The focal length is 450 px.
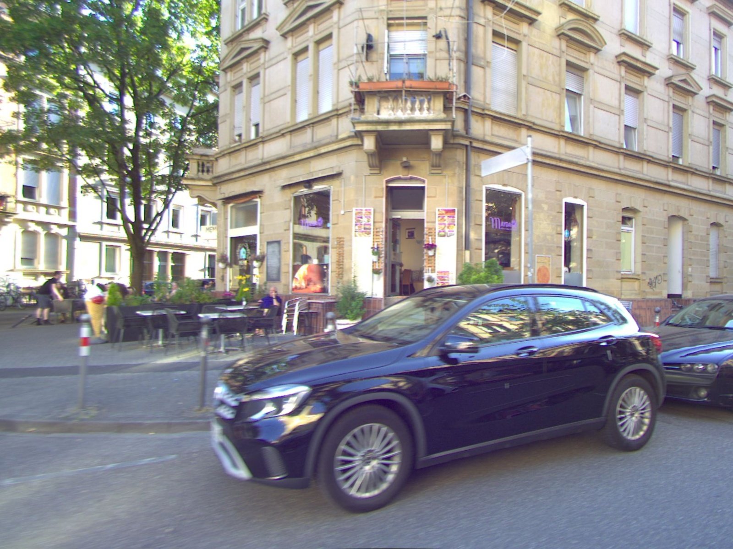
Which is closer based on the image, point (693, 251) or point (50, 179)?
point (693, 251)

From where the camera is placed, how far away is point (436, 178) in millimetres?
10896

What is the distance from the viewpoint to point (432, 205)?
10877 millimetres

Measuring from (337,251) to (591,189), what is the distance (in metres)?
8.03

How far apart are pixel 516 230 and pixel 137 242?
1551cm

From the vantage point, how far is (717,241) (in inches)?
681

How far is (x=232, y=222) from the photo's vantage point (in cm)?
1567

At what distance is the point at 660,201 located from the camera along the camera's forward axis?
1519 cm

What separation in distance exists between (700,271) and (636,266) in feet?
14.0

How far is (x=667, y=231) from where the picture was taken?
16518 mm

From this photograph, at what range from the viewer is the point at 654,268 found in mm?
15029

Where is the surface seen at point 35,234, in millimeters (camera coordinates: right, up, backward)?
(-18599, 2177, -26534)

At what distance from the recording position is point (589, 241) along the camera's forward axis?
13.3 metres

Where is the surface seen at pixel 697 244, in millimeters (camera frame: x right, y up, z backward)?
(12574, 1087, -16435)

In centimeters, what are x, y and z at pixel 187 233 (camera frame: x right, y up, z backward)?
(-1382, 307, -3579)

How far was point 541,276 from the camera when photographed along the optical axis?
40.4 feet

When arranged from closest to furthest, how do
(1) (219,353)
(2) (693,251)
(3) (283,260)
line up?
(1) (219,353) < (3) (283,260) < (2) (693,251)

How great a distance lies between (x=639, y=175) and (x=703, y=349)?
11132 millimetres

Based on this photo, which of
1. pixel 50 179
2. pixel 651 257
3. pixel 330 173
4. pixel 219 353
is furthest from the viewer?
pixel 50 179

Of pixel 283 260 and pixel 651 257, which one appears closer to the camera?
pixel 283 260

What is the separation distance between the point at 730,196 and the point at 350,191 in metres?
16.6

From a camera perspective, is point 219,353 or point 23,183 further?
point 23,183

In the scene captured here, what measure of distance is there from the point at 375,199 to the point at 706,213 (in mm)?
14139
